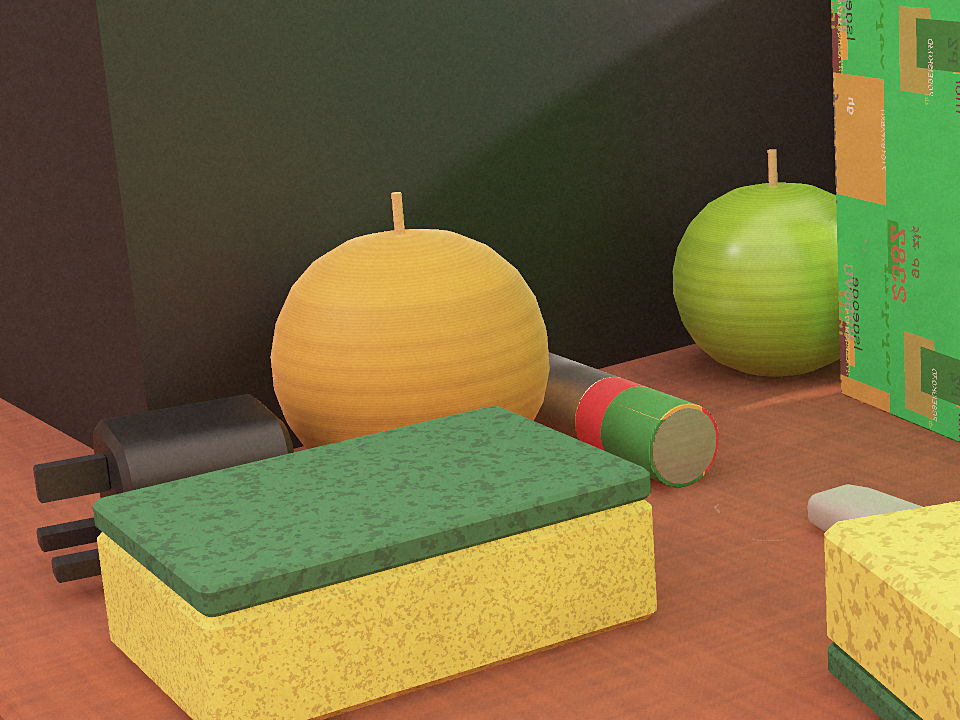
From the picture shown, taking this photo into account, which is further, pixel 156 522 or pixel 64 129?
pixel 64 129

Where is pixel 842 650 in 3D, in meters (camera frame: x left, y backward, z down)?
(-0.067, -0.349, 0.054)

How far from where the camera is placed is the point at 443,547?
35.4 centimetres

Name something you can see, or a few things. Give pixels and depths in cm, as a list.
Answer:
- sponge (374,565): 34.7 cm

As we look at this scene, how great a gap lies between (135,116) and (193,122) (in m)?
0.016

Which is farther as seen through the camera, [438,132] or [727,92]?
[727,92]

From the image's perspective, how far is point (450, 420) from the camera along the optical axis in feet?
1.374

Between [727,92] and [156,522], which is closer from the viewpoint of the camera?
[156,522]

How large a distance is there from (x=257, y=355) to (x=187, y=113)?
6.8 centimetres

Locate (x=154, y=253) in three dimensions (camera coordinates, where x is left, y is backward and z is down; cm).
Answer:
(8.3, -48.1, -2.7)

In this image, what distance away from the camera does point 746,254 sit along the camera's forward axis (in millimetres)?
520

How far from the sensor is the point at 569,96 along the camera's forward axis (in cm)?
54.6

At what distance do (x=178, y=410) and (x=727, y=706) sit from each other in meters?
0.159

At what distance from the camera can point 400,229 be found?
463mm

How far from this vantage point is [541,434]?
404 millimetres

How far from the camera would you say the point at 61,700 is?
0.368 metres

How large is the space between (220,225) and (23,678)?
0.151 metres

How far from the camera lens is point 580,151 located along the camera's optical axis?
55.1 centimetres
